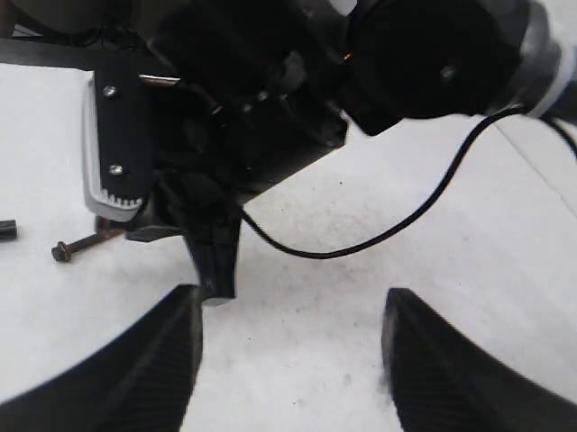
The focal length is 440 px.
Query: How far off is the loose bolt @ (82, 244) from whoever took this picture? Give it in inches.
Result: approximately 16.5 in
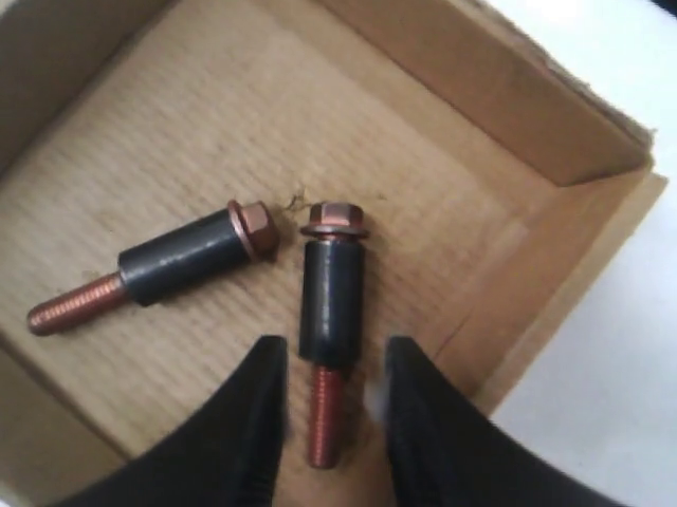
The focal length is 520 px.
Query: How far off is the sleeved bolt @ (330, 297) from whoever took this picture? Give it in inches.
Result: approximately 5.5 in
